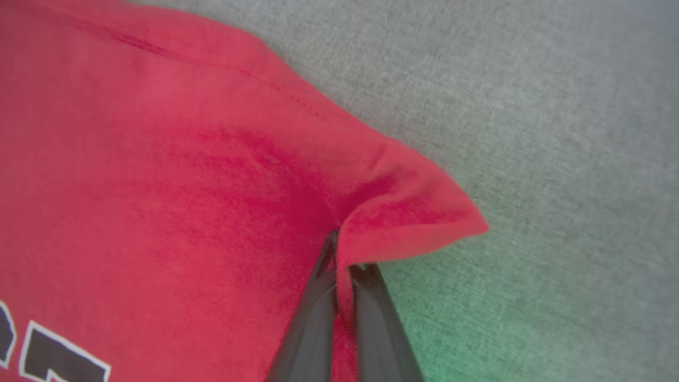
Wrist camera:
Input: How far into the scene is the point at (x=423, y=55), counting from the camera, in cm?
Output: Its depth is about 9.9 centimeters.
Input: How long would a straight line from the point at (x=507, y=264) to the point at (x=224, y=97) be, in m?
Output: approx 0.124 meters
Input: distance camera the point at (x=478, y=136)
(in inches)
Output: Its depth is about 3.8 inches.
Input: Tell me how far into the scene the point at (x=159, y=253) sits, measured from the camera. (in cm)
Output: The camera is 10.3 centimeters from the point at (x=159, y=253).
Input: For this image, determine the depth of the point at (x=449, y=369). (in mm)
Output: Somewhere near 97 millimeters.
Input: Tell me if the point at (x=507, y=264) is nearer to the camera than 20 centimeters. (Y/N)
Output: Y
